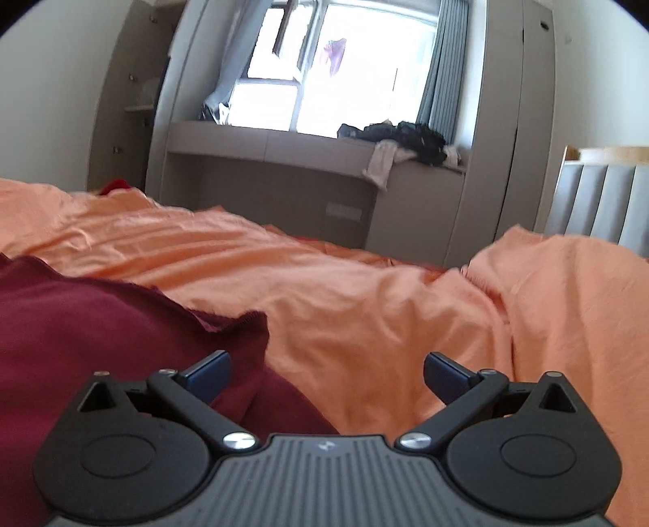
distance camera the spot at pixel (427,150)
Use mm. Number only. 1443
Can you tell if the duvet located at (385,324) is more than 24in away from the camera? No
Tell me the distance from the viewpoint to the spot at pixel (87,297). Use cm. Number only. 16.3
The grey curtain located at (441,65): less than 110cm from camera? No
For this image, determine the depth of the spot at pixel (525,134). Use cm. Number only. 135.3
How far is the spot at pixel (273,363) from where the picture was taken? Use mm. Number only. 198
